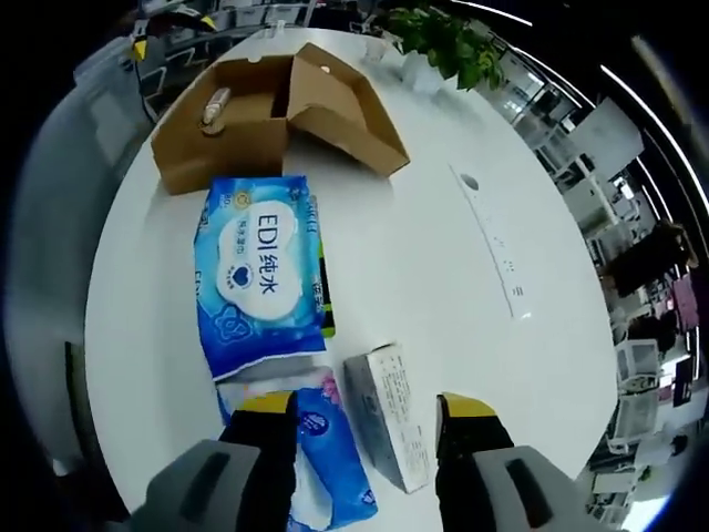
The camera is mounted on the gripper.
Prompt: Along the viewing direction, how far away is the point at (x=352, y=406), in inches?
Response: 7.6 in

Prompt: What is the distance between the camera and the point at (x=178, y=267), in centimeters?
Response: 18.5 cm

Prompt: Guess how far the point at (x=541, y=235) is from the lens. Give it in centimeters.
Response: 40.6 cm

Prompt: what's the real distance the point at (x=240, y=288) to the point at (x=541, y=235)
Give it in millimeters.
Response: 556 mm

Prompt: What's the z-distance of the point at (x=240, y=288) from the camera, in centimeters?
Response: 17.0 cm

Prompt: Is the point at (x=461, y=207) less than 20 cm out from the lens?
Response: no

